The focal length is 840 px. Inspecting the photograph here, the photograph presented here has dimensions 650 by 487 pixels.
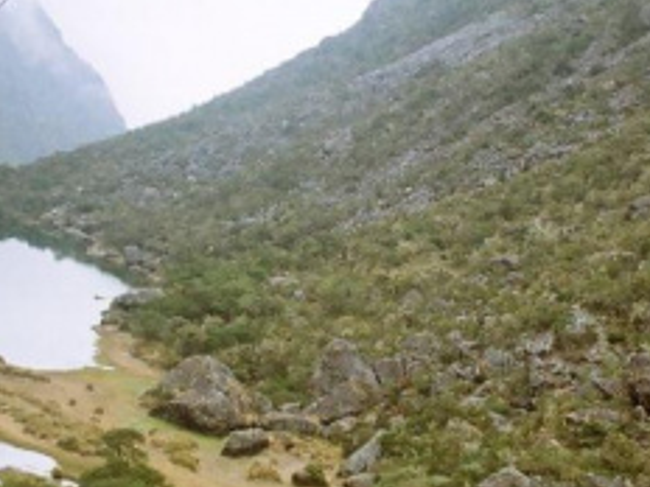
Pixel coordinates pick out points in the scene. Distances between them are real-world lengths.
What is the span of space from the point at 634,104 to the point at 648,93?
27.1 inches

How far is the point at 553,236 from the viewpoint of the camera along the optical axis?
26.3 meters

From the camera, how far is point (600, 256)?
2310cm

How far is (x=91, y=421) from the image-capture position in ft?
76.3

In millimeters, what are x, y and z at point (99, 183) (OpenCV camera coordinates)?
(-19338, -5175, 71667)

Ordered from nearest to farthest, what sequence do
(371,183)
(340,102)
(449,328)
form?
(449,328) → (371,183) → (340,102)

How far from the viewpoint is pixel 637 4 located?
40.7 meters

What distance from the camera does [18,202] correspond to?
231 ft

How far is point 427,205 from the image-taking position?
1423 inches

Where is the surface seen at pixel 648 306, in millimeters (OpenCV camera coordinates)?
(7544, 1464, 19933)

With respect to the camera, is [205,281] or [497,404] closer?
[497,404]

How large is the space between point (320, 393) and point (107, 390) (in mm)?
7099

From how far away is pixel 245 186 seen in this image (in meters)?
55.6

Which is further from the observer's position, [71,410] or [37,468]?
[71,410]

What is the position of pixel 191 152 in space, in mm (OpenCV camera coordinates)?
(-11075, -7569, 69574)

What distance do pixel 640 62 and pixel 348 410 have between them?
73.7ft

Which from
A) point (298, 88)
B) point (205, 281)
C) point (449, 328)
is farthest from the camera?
point (298, 88)

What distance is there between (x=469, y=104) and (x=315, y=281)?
1675 centimetres

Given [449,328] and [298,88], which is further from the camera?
[298,88]

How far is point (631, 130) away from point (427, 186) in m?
10.6

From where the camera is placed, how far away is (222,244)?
1780 inches

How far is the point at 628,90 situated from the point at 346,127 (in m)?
23.4

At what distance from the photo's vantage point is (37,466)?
64.3 feet
